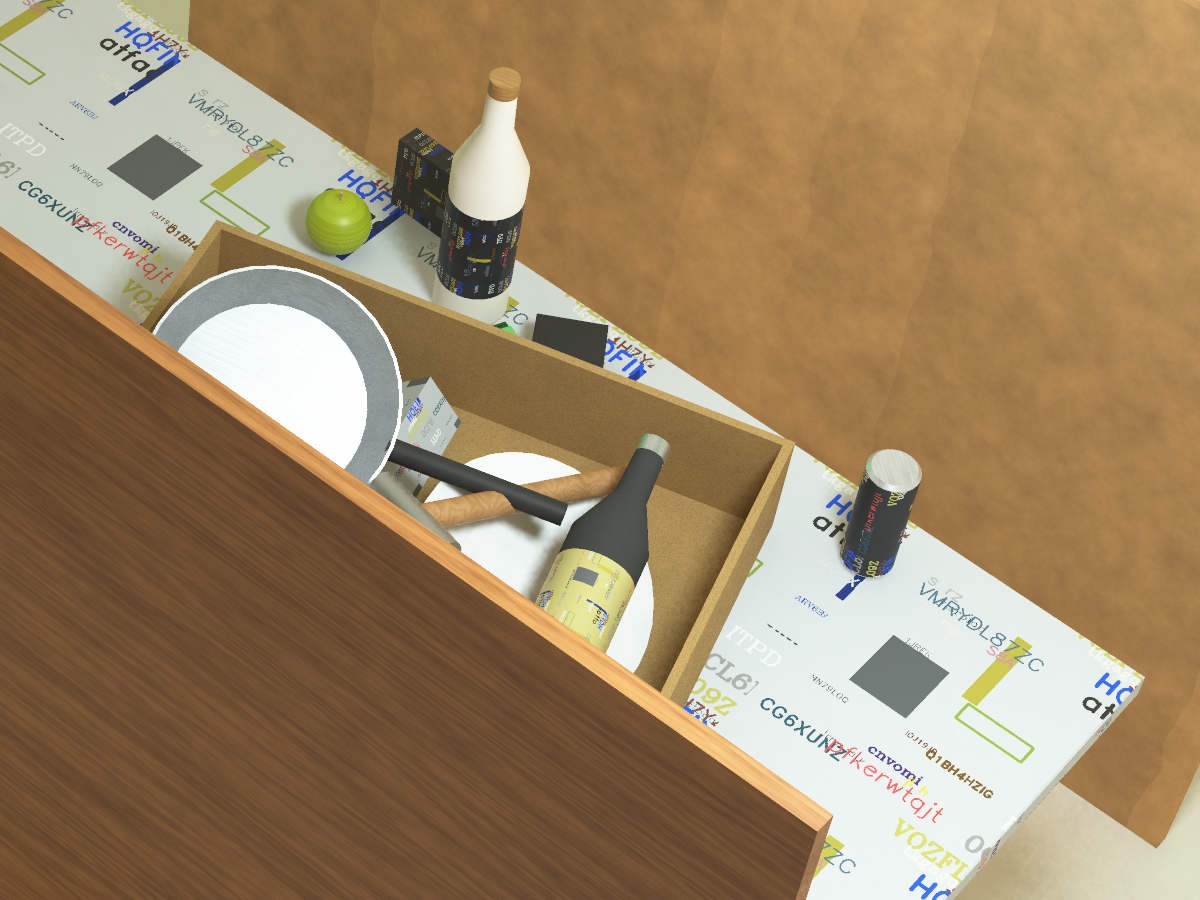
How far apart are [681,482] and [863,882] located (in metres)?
0.463

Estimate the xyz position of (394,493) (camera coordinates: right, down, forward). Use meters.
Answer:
(-0.183, 0.039, 2.954)

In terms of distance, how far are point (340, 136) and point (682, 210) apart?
0.526m

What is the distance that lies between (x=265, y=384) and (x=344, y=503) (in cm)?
56.3

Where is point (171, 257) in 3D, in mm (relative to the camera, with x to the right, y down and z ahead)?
(-430, -193, 3325)

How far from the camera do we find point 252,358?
303.1 cm

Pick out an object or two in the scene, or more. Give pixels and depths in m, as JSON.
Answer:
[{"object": "box", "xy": [422, 179], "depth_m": 3.363}]

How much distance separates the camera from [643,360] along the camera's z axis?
10.898 ft

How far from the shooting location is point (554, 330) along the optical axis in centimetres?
327.9

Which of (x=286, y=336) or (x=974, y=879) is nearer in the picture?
(x=286, y=336)

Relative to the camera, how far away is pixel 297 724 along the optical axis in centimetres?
271.1

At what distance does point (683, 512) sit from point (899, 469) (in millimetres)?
227

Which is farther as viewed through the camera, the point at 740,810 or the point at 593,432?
the point at 593,432

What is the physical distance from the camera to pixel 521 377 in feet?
10.421

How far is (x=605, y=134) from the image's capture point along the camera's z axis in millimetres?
3695

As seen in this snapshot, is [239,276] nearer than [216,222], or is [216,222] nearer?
[239,276]

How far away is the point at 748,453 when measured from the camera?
313.1cm

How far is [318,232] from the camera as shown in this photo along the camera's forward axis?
130.78 inches
